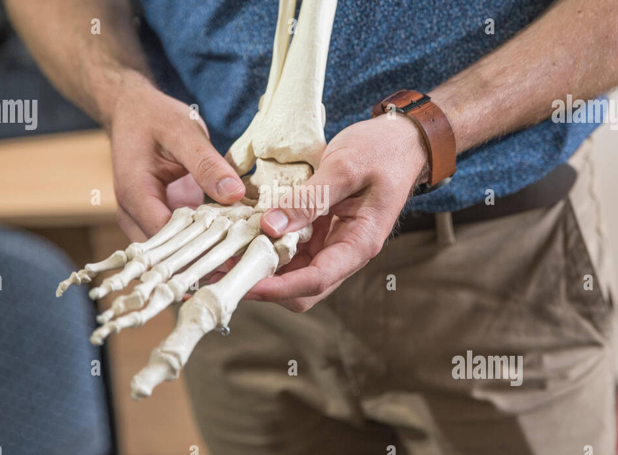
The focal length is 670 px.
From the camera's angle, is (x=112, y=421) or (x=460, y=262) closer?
(x=460, y=262)

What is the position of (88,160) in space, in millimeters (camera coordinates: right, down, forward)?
(-262, -80, 794)

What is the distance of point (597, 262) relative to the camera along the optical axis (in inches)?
21.4

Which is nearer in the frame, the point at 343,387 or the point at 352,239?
the point at 352,239

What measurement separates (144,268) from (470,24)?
0.27 metres

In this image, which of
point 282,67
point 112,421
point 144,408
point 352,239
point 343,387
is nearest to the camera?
point 352,239

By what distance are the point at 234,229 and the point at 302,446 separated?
28 cm

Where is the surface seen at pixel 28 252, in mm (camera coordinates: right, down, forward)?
(-182, 16, 432)

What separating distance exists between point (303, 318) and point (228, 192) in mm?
167

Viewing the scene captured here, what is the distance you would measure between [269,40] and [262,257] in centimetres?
17

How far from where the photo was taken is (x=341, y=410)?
56 cm

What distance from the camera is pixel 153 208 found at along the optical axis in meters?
0.42

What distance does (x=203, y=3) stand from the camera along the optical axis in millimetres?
463

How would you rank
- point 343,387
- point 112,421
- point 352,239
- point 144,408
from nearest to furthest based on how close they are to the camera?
1. point 352,239
2. point 343,387
3. point 112,421
4. point 144,408

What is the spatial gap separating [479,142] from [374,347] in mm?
185

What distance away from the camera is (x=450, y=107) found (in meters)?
0.42

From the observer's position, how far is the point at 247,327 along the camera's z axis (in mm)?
552

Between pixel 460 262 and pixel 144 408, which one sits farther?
pixel 144 408

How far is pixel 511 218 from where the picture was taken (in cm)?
51

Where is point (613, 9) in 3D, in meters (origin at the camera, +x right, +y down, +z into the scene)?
(0.19, -0.14, 0.43)

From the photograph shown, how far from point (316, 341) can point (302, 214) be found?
194 mm

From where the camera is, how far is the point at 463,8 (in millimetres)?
445

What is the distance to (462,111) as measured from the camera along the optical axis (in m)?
0.42
